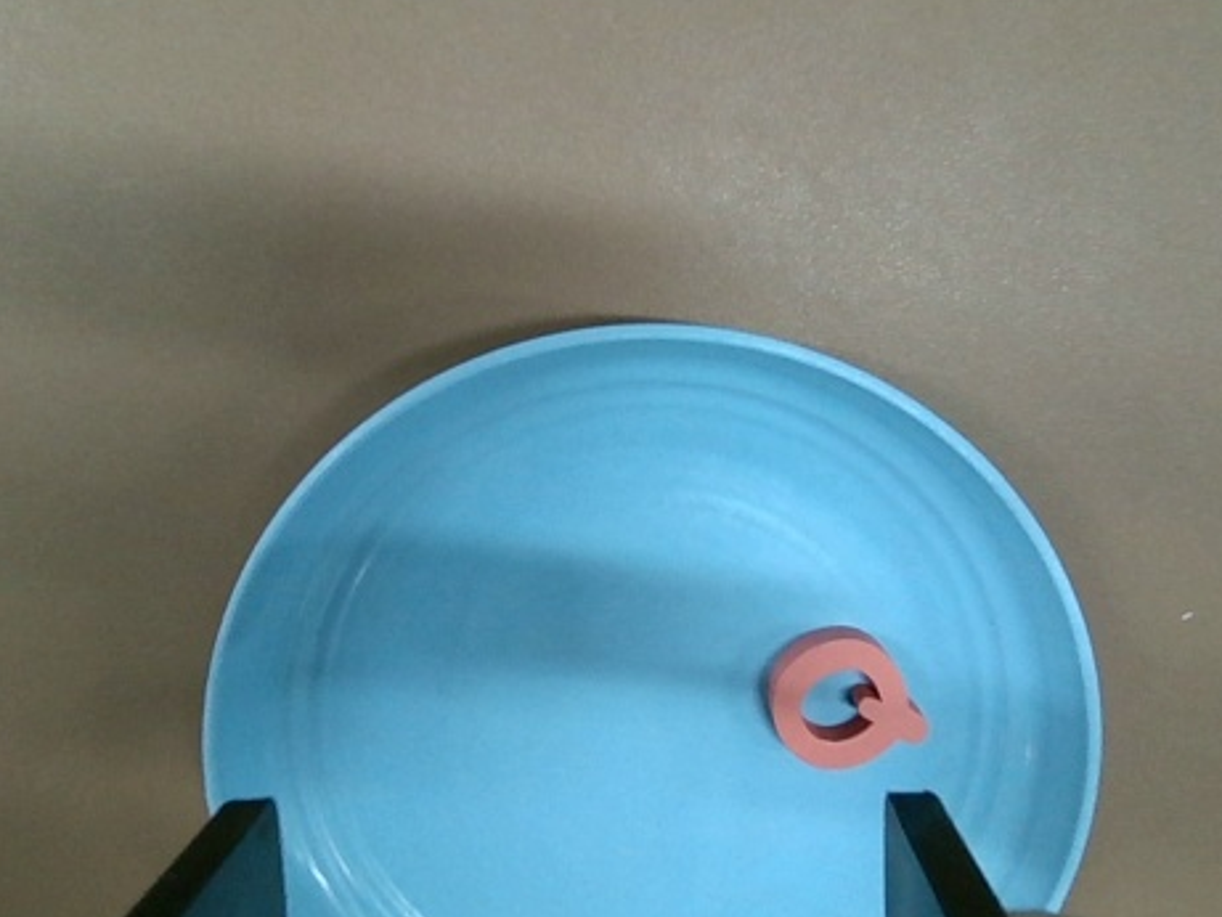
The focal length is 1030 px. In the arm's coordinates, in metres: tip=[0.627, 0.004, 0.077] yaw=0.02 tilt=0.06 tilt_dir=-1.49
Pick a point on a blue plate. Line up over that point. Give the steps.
Blue plate: at (462, 669)
Where the gripper would land: (601, 632)
Gap right in the picture ≈ -0.032 m
Gap up in the picture ≈ -0.008 m
Picture right, in the arm's axes = (cos(yaw), sin(yaw)) = (cos(0.02), sin(0.02)) = (1.000, 0.020)
Picture up, in the arm's axes = (-sin(yaw), cos(yaw)) = (-0.020, 1.000)
Move = gap right × picture right + gap up × picture up = -0.032 × (1.000, 0.020) + (-0.008) × (-0.020, 1.000) = (-0.032, -0.009) m
Target = tip + move = (0.627, 0.004) + (-0.032, -0.009) = (0.595, -0.005) m
Length of the move = √((-0.032)² + (-0.009)²) = 0.033 m
Lined up before the move (within 0.02 m)? 0.033 ≥ 0.02, so no
